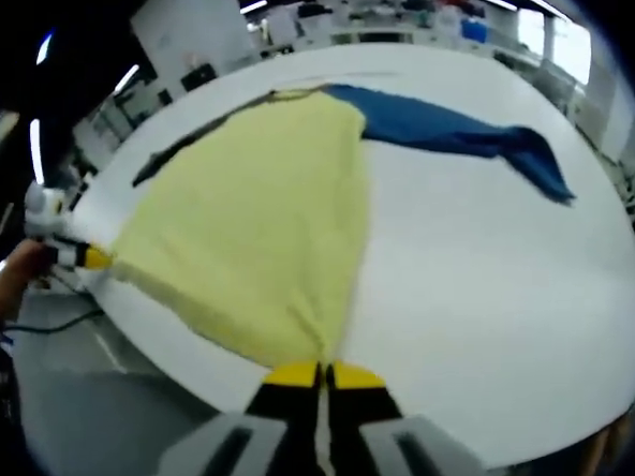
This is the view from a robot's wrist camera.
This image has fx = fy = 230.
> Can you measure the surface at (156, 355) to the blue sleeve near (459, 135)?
14.1 inches
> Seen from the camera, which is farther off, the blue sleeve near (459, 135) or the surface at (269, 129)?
the surface at (269, 129)
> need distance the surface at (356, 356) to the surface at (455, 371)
2.3 inches
